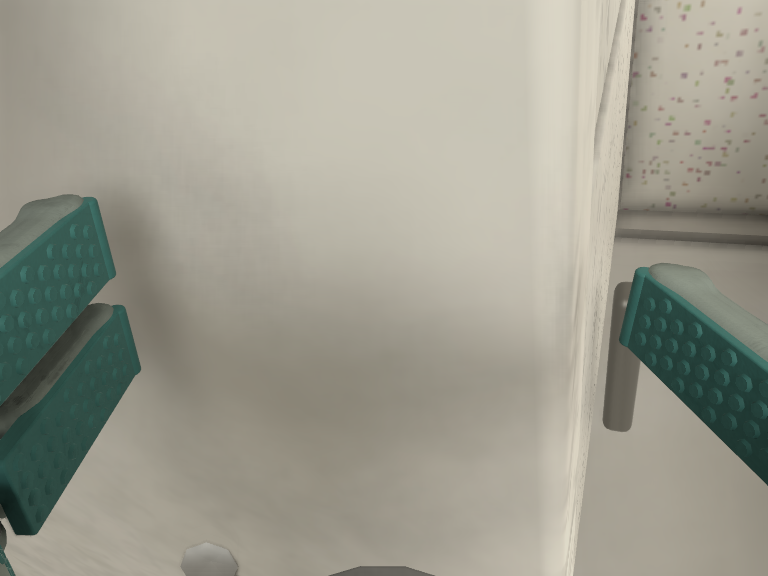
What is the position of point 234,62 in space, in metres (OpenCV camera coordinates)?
(-0.030, -0.045, 0.119)

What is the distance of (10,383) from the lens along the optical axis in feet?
0.317

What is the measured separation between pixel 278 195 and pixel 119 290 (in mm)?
80

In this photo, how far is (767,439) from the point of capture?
3.75 inches

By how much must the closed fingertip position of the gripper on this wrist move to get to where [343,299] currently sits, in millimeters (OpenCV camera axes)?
(-11, 2, 23)

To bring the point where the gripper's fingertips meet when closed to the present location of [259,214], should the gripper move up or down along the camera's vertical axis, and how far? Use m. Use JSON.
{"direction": "up", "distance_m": 0.018}

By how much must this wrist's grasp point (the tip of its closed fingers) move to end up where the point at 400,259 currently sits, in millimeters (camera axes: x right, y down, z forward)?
(3, -7, 6)

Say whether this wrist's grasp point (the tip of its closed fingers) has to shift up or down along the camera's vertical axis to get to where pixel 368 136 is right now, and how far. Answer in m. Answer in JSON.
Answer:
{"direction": "up", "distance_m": 0.031}

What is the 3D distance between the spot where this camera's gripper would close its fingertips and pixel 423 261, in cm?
1.1

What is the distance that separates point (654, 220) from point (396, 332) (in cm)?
104.2

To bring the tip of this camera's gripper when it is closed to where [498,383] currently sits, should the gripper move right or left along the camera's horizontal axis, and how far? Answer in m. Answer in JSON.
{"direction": "right", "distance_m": 0.029}

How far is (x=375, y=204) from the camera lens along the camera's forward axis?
13.1 cm

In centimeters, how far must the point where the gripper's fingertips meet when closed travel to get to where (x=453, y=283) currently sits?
1.6

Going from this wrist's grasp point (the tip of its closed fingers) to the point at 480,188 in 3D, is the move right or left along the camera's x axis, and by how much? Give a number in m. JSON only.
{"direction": "right", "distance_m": 0.018}

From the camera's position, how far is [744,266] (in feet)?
3.195

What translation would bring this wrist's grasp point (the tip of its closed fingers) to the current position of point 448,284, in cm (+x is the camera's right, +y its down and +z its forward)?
(1.4, -0.1, 0.6)

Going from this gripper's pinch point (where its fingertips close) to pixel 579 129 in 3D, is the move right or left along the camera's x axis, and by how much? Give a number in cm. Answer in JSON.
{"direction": "right", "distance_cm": 3.7}

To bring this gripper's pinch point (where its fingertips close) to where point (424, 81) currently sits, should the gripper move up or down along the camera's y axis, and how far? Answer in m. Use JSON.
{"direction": "up", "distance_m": 0.038}

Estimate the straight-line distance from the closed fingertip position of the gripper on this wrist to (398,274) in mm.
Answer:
11

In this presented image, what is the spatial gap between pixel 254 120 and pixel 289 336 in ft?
0.225
